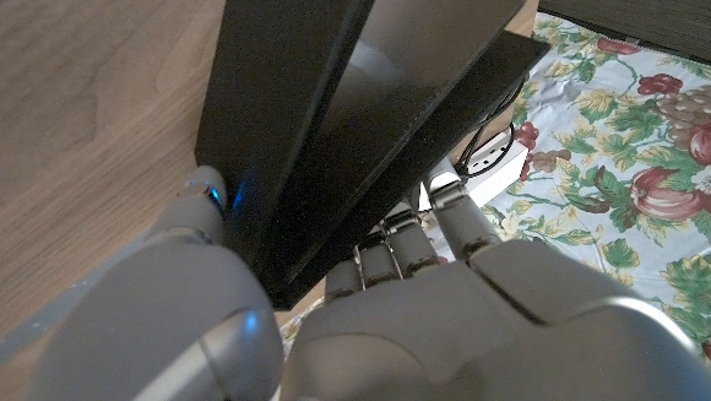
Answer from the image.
The distance between the lens and pixel (604, 166) is 41.3 centimeters.
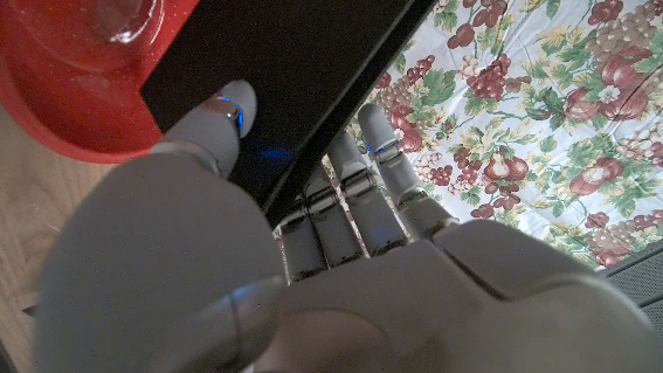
The distance between the lens and pixel (118, 18) is 17.5 centimeters.
